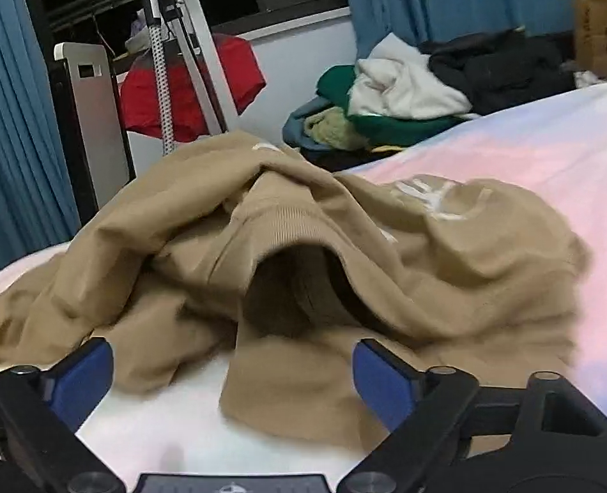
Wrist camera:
Out of the spot at <548, 58> and the spot at <267, 201>, which is closer in? Answer: The spot at <267, 201>
Is the distance from the camera to the spot at <513, 228> greater than the distance to the spot at <531, 356>? Answer: Yes
Depth estimate for the spot at <446, 258>, please. Report lengths in mm. Answer: Around 242 millimeters
Compute the depth of the spot at <409, 215> in camera coordinates. Report lengths in mm. Answer: Around 263 millimeters
